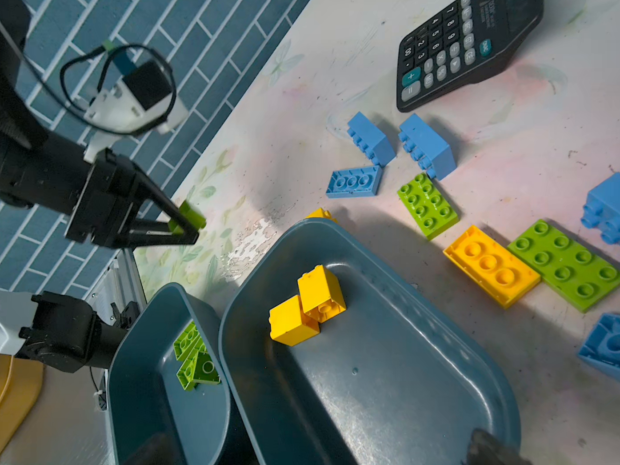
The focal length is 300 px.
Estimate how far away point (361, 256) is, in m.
0.255
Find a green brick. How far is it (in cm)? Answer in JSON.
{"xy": [578, 273], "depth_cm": 20.4}
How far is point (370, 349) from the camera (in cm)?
27.5
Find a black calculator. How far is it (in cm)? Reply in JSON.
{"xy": [465, 44], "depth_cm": 31.3}
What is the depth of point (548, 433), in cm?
19.1
